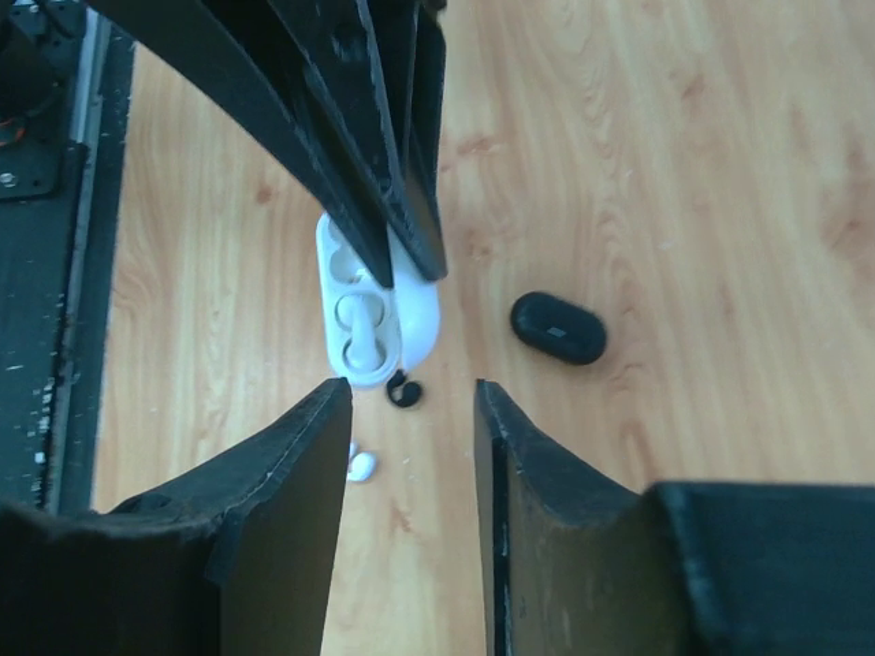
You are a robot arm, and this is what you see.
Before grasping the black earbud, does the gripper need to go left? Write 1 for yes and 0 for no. 1
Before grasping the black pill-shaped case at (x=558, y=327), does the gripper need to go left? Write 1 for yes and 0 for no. 0
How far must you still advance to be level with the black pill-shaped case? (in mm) 164 millimeters
